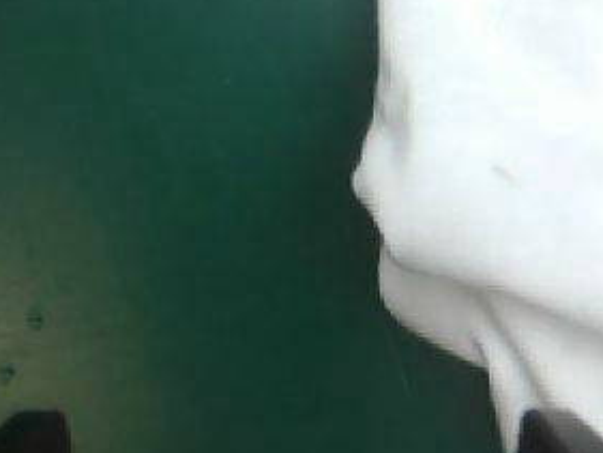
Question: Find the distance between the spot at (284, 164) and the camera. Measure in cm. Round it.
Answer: Looks like 22 cm.

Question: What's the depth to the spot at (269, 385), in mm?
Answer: That's 233 mm.

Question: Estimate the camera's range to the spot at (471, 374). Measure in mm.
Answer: The spot at (471, 374) sits about 229 mm away.

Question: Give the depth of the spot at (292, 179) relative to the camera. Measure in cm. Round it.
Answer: 22 cm from the camera.

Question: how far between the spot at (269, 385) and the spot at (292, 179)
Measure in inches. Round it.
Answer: 2 in

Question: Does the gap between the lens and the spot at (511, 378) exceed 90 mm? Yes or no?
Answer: yes

